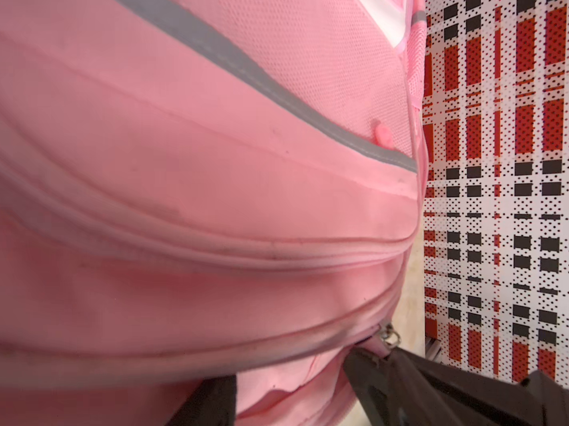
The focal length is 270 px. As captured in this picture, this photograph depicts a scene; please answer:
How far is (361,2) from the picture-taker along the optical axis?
0.466 ft

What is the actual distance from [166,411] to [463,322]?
1.858 ft

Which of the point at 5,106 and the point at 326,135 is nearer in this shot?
the point at 5,106

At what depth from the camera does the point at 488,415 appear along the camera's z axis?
10.8cm

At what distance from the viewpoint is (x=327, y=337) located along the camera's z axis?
11.0 centimetres

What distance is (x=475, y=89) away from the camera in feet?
1.39

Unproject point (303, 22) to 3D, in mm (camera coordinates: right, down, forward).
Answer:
(8, -69, 105)

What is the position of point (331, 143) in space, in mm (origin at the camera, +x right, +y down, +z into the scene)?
(21, -29, 118)

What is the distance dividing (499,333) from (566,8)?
18.68 inches

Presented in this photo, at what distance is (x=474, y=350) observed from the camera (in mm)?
470

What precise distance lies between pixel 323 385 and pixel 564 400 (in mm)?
111

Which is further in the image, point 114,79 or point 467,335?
point 467,335

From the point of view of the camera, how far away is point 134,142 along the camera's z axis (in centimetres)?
6.9

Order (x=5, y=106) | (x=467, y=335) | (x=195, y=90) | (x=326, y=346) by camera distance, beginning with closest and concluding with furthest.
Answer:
(x=5, y=106), (x=195, y=90), (x=326, y=346), (x=467, y=335)

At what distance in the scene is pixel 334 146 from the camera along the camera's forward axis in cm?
11.9

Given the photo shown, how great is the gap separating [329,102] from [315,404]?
5.25 inches

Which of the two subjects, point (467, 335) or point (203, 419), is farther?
point (467, 335)

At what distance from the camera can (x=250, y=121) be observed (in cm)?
8.9

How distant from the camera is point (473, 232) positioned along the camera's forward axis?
44.9cm

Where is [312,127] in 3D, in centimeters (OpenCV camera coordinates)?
(1.2, -3.3, 10.9)

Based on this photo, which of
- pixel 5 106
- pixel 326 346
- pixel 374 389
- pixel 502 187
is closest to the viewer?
pixel 5 106

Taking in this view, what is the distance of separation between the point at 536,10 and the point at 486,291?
41.6cm

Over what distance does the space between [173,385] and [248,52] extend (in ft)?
0.32
